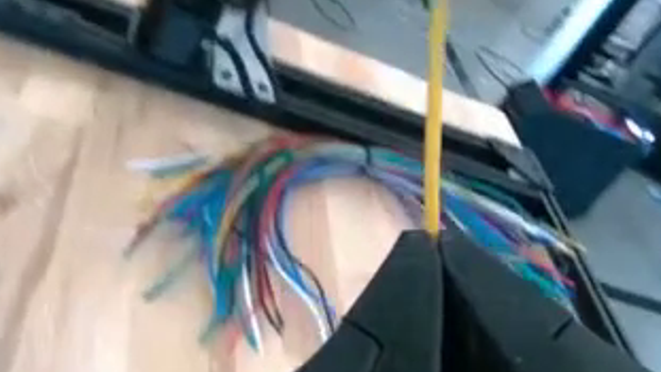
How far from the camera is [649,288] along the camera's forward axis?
2388 mm

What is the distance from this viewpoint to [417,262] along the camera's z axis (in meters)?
0.090

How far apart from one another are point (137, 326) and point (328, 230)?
0.166m

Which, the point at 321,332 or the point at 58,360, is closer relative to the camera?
the point at 58,360

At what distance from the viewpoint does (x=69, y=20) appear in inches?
19.16

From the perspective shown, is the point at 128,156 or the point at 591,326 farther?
the point at 591,326

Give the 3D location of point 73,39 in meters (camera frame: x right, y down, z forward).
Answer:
(-0.179, -0.103, 0.484)

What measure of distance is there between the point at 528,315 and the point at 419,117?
0.571m

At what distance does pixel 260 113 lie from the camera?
1.750ft

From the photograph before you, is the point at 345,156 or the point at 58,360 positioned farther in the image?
the point at 345,156

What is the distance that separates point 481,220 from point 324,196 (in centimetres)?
13.9

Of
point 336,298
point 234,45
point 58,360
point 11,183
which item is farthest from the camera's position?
point 234,45

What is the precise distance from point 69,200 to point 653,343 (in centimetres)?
217.0

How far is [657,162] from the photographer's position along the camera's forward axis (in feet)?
10.287

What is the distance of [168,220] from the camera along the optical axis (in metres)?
0.420

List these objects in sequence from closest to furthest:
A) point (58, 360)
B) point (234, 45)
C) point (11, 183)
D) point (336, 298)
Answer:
point (58, 360)
point (11, 183)
point (336, 298)
point (234, 45)

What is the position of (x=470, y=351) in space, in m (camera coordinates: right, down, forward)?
(0.016, 0.019, 0.078)

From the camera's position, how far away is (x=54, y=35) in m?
0.480

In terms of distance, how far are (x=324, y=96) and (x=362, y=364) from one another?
52.9 centimetres

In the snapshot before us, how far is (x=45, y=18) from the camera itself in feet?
1.563

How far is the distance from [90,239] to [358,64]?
378 millimetres

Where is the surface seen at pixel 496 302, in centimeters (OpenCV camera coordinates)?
(1.9, 1.3, 7.8)

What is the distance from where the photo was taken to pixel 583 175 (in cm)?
225.6
